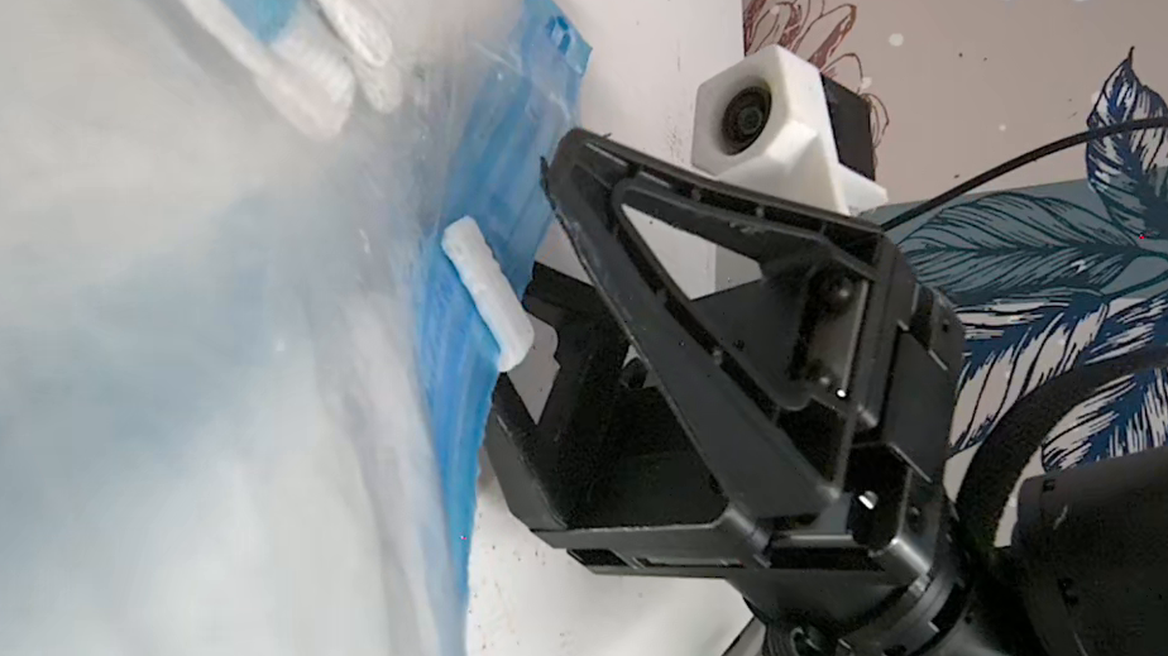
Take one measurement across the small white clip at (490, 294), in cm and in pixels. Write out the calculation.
True size ≈ 3.7 cm
Edges: (457, 220), (521, 361)
Size in the image = √((521 - 457)² + (361 - 220)²) = 155 px
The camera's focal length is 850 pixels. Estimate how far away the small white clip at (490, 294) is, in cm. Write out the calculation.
Depth = focal length × true size / size in the image = 850 × 3.7 / 155 = 20.3 cm
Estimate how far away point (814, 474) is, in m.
0.164
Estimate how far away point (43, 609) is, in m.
0.123
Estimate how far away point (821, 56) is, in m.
0.740
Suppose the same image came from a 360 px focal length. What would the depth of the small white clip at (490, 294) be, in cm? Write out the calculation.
Depth = focal length × true size / size in the image = 360 × 3.7 / 155 = 8.6 cm
